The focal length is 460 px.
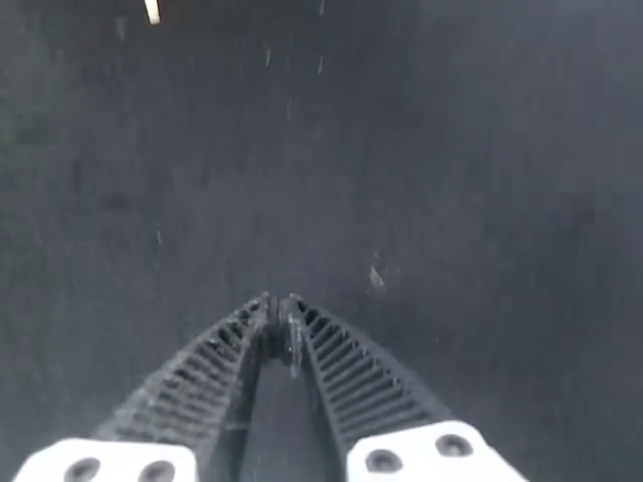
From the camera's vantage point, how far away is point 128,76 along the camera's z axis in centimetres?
19.2

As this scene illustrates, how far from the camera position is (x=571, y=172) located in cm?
19.9

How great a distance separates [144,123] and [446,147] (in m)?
0.127

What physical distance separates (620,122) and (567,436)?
139mm

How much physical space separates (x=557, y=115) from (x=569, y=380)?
11.4 cm

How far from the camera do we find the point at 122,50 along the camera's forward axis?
194 millimetres

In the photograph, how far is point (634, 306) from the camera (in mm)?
185

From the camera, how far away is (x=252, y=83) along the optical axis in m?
0.196

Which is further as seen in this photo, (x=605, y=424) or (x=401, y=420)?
(x=605, y=424)

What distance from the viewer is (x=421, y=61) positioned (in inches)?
8.11

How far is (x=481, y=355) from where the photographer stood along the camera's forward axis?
0.576 ft

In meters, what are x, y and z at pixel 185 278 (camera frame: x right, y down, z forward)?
(-0.050, 0.017, 0.173)

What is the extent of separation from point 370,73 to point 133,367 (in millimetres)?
154

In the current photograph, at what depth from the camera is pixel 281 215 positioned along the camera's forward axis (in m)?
0.183

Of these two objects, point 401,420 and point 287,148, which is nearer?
point 401,420

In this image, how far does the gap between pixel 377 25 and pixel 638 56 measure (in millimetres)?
128

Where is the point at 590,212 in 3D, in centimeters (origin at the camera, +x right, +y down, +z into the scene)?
(11.7, -1.0, 19.4)

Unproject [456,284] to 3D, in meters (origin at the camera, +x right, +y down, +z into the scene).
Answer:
(0.056, 0.020, 0.182)

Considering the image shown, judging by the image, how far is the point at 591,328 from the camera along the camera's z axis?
0.596 ft

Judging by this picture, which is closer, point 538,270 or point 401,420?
point 401,420

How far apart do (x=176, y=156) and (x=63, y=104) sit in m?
0.051
